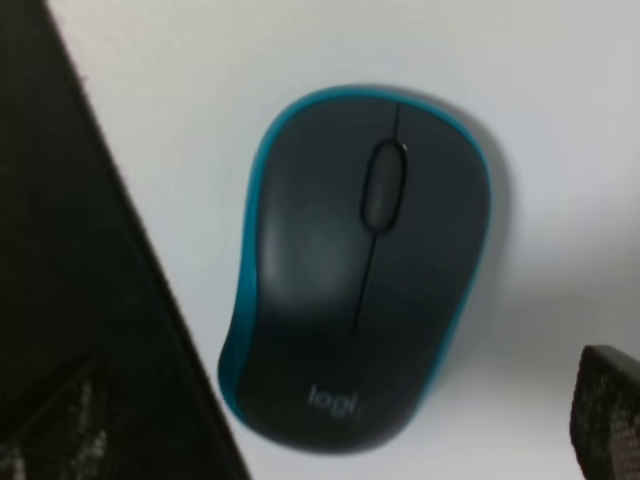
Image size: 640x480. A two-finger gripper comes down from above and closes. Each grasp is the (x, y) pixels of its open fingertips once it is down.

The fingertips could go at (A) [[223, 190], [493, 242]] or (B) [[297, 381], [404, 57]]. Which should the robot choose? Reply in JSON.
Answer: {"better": "A", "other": "finger_hits_object"}

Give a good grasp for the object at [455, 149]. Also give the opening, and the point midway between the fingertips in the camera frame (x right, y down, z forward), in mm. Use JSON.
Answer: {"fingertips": [[197, 234], [496, 287]], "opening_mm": 79, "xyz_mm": [8, 4, 155]}

